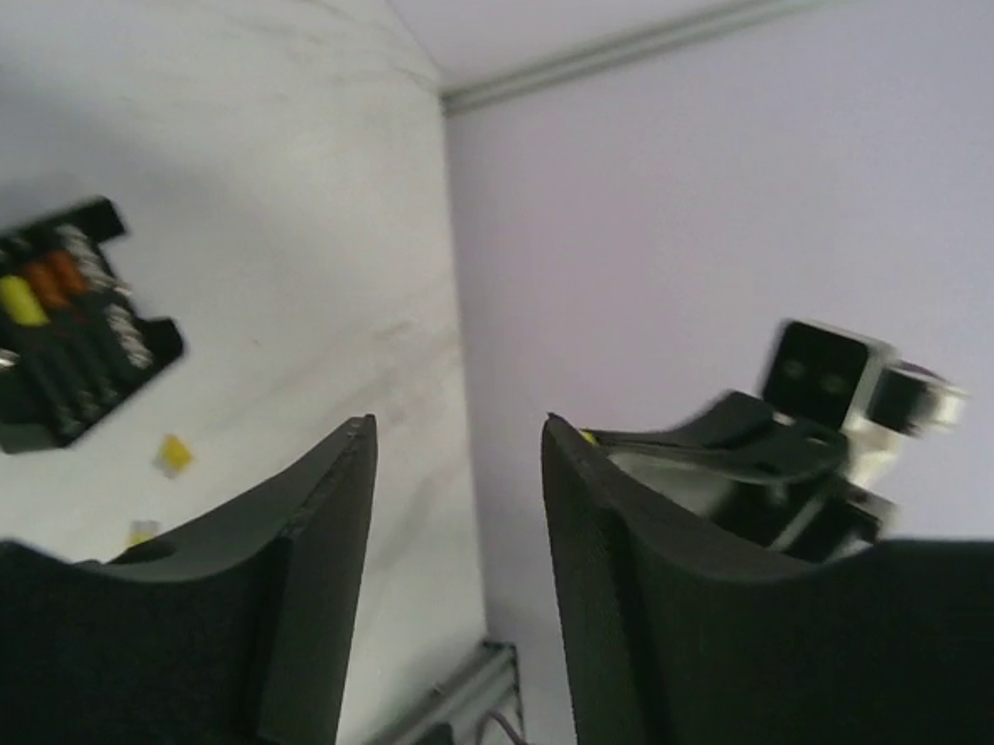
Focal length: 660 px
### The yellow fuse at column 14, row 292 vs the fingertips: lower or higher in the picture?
higher

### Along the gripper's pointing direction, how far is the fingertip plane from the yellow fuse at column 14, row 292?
about 95 mm

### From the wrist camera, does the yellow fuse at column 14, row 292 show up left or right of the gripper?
left

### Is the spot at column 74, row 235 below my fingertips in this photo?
no

